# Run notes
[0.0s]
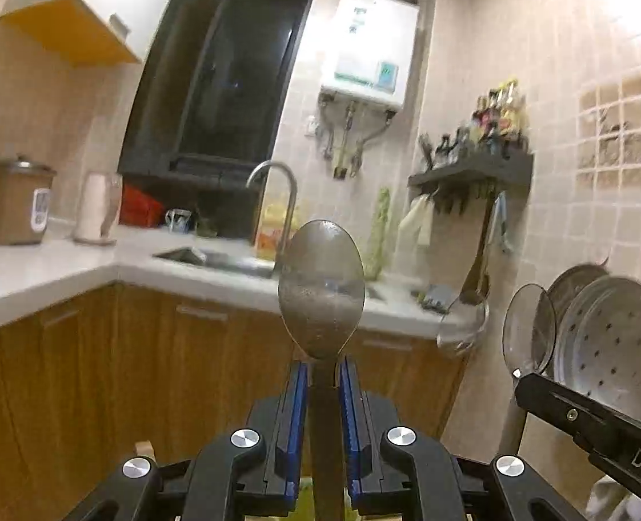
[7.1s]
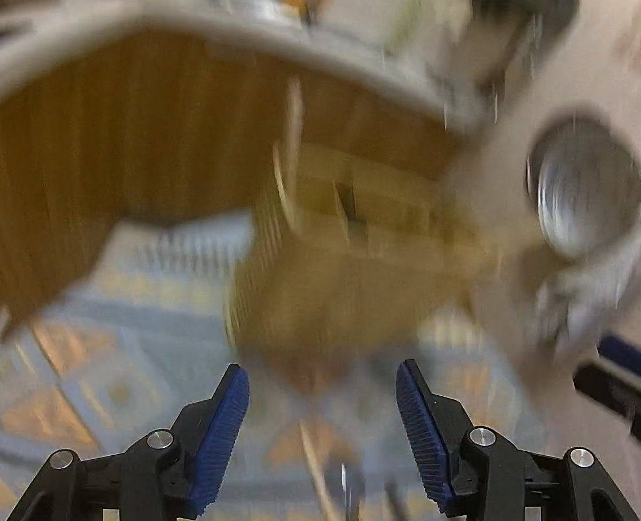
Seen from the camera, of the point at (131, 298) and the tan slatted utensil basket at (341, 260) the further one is the point at (131, 298).
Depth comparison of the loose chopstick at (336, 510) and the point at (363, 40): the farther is the point at (363, 40).
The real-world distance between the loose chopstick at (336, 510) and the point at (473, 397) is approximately 22 cm.
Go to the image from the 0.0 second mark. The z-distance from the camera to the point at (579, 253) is 60 cm.
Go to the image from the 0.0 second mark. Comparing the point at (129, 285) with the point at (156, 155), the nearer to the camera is the point at (129, 285).
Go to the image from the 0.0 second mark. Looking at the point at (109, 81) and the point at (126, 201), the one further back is the point at (126, 201).
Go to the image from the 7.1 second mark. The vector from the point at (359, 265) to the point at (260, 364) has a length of 13 cm.
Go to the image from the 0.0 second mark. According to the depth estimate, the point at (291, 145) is 142 cm from the camera.
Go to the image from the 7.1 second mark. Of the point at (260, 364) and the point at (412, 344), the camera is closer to the point at (260, 364).
